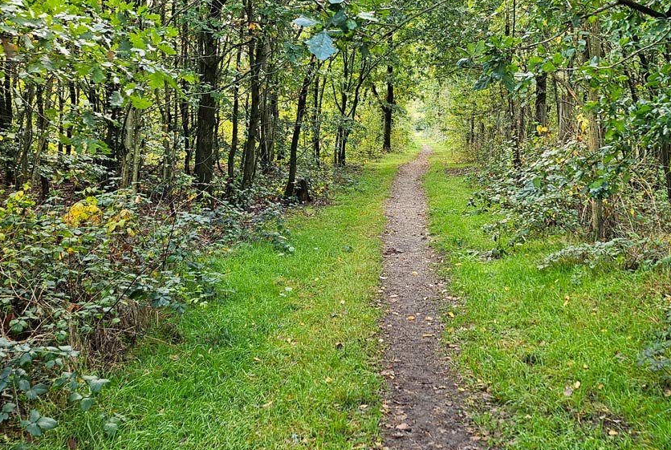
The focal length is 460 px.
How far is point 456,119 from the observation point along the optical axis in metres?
28.2

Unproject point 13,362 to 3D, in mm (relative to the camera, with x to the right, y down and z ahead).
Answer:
(-2476, 1053, 3714)

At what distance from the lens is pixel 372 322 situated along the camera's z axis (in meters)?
6.15

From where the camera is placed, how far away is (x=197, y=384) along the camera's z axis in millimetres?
4628

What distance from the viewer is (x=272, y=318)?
6.20 meters

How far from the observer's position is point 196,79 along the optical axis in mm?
3777

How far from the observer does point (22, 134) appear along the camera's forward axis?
920 cm

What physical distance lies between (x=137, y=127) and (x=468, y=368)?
5.85m

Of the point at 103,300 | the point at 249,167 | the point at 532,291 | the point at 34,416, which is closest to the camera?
the point at 34,416

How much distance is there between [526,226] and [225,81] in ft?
28.4

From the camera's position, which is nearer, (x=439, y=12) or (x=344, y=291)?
(x=344, y=291)

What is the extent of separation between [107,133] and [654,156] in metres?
12.4

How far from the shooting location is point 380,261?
879 cm

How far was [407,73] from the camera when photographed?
17.4 meters

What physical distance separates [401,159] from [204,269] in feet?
90.5

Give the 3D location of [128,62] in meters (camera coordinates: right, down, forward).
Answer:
(-1.46, -1.16, 3.26)

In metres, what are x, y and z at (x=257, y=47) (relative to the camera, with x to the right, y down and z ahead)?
(-2.02, -4.64, 11.79)

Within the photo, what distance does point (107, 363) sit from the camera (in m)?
4.73

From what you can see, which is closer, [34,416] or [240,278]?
[34,416]

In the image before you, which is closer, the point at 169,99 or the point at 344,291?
the point at 344,291

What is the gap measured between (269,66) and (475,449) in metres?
10.4

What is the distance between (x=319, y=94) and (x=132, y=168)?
44.3 ft

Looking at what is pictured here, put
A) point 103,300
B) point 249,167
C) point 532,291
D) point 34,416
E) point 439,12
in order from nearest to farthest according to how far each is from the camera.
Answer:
1. point 34,416
2. point 103,300
3. point 532,291
4. point 439,12
5. point 249,167
